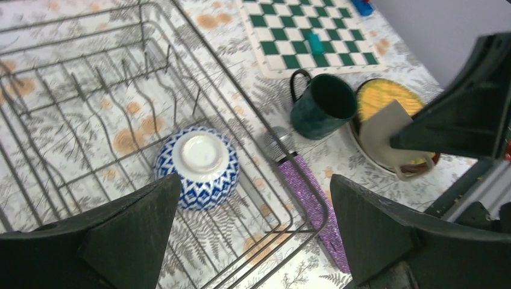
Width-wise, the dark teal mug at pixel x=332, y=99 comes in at 0.103 m.
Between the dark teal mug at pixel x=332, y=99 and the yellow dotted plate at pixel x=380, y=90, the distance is 0.119 m.
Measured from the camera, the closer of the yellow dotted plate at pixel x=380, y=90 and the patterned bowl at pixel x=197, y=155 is the patterned bowl.
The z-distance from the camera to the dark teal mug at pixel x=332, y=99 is 0.461 m.
